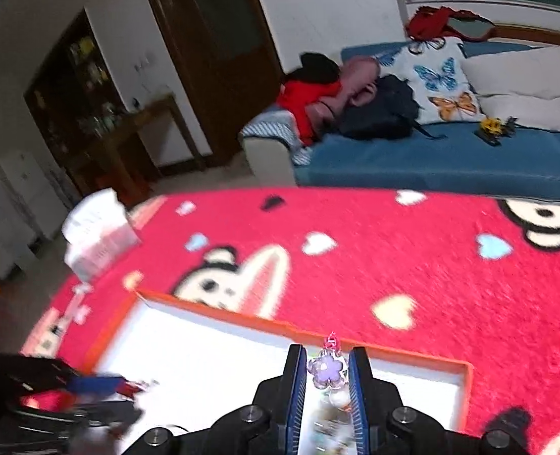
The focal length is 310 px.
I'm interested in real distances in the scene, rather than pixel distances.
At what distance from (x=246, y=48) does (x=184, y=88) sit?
1.903ft

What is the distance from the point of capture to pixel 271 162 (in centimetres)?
126.1

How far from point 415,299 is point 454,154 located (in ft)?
3.195

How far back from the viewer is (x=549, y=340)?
137 mm

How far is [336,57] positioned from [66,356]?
6.022ft

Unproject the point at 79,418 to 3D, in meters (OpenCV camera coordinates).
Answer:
(-0.148, 0.123, 0.153)

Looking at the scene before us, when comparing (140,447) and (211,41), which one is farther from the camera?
(211,41)

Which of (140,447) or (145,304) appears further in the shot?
(145,304)

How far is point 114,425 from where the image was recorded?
20.1 cm

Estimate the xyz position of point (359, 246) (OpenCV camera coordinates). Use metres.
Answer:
(0.071, 0.017, 0.273)

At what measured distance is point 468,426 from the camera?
0.125m

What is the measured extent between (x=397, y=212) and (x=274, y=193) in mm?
172

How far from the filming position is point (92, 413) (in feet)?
0.541

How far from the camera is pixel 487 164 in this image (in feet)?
2.836

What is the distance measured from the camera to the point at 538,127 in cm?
97.7

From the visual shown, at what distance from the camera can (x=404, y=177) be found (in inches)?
38.14

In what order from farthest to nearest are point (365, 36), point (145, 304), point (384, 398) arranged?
point (365, 36) → point (145, 304) → point (384, 398)

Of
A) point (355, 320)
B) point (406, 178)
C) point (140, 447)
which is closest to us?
point (140, 447)

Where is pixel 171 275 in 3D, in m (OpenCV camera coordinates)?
(-0.128, 0.053, 0.344)

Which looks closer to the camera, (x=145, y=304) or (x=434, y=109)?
(x=145, y=304)

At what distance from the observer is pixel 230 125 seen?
253.8 centimetres

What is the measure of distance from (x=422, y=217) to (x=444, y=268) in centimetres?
7.0

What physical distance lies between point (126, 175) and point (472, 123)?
2163 millimetres
